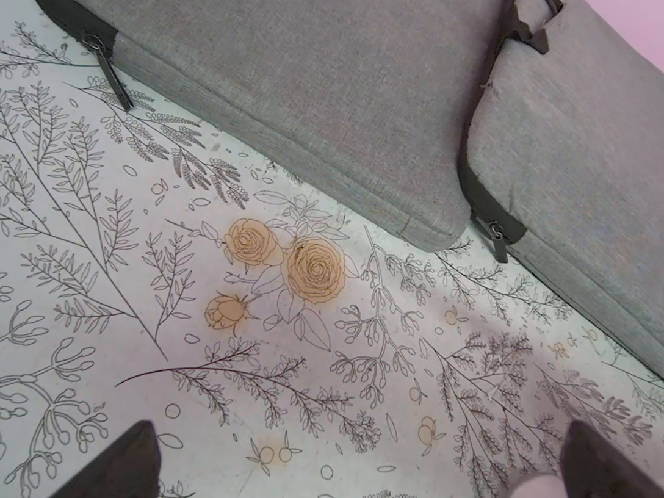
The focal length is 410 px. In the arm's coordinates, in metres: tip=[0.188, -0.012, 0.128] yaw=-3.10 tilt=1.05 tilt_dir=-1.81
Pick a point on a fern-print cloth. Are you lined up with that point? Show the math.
Fern-print cloth: at (64, 268)
Spot straight below the gripper: (254, 443)
Offset right in the picture: about -0.096 m
Offset up in the picture: about 0.066 m
Picture right, in the arm's axes = (cos(yaw), sin(yaw)) = (cos(-3.10), sin(-3.10)) = (-0.999, -0.042)
Picture up, in the arm's axes = (-sin(yaw), cos(yaw)) = (0.042, -0.999)
Move = offset right * picture right + offset up * picture up = -0.096 * (-0.999, -0.042) + 0.066 * (0.042, -0.999) = (0.099, -0.062) m
Goal = tip + move = (0.188, -0.012) + (0.099, -0.062) = (0.287, -0.074) m
Distance to move = sqrt(0.099^2 + (-0.062)^2) = 0.117 m
Lined up (within 0.02 m)? 0.117 >= 0.02, so no
